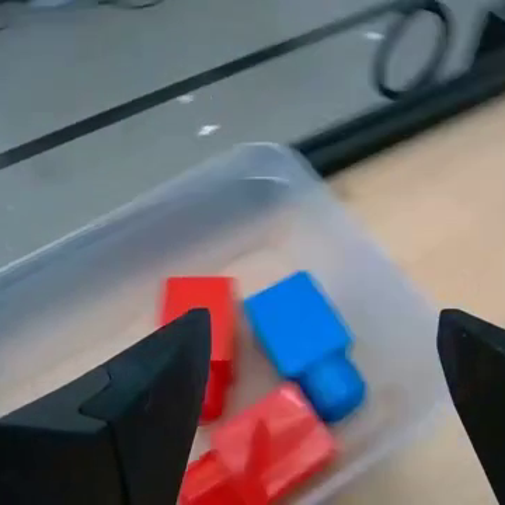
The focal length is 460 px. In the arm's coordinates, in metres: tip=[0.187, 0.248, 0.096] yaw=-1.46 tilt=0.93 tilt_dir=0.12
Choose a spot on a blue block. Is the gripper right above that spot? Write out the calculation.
Blue block: at (300, 331)
Going straight down, the gripper lands at: (314, 406)
Gap right in the image ≈ -0.005 m
Gap up in the image ≈ 0.031 m
Image right, in the arm's axes = (cos(yaw), sin(yaw)) = (cos(-1.46), sin(-1.46)) = (0.111, -0.994)
Image up, in the arm's axes = (-sin(yaw), cos(yaw)) = (0.994, 0.111)
Move = gap right * image right + gap up * image up = -0.005 * (0.111, -0.994) + 0.031 * (0.994, 0.111) = (0.030, 0.008) m
New position = tip + move = (0.187, 0.248) + (0.030, 0.008) = (0.217, 0.256) m
Distance to move = sqrt(0.030^2 + 0.008^2) = 0.031 m
Lined up (within 0.02 m)? 0.031 >= 0.02, so no
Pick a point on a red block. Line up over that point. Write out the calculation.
Red block: at (191, 292)
Going straight down, the gripper lands at: (314, 406)
Gap right in the image ≈ -0.049 m
Gap up in the image ≈ 0.048 m
Image right, in the arm's axes = (cos(yaw), sin(yaw)) = (cos(-1.46), sin(-1.46)) = (0.111, -0.994)
Image up, in the arm's axes = (-sin(yaw), cos(yaw)) = (0.994, 0.111)
Move = gap right * image right + gap up * image up = -0.049 * (0.111, -0.994) + 0.048 * (0.994, 0.111) = (0.042, 0.054) m
New position = tip + move = (0.187, 0.248) + (0.042, 0.054) = (0.229, 0.302) m
Distance to move = sqrt(0.042^2 + 0.054^2) = 0.068 m
Already lined up (within 0.02 m)? 0.068 >= 0.02, so no
